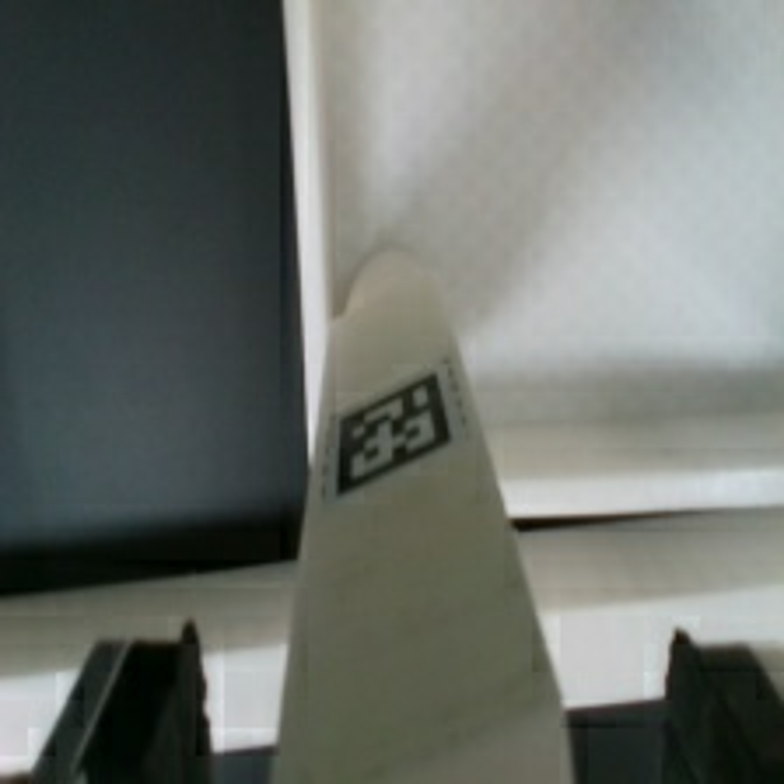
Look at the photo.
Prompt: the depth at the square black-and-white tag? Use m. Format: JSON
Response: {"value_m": 0.104}

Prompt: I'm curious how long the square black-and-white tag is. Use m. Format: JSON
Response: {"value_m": 0.022}

